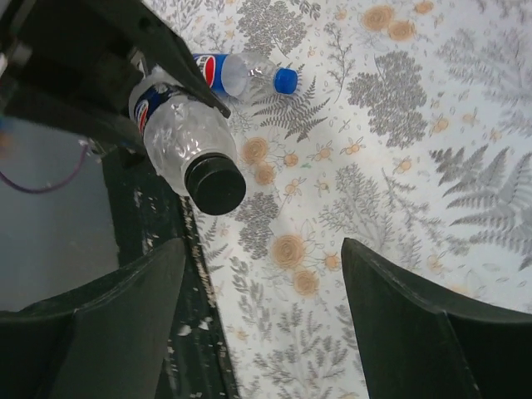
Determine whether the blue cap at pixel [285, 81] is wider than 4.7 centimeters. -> Nope
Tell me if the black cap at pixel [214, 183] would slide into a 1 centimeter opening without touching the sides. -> Nope
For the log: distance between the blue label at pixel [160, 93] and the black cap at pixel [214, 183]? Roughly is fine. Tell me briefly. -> Just about 9 centimeters.
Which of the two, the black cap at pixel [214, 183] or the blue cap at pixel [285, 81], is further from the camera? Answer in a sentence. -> The blue cap is more distant.
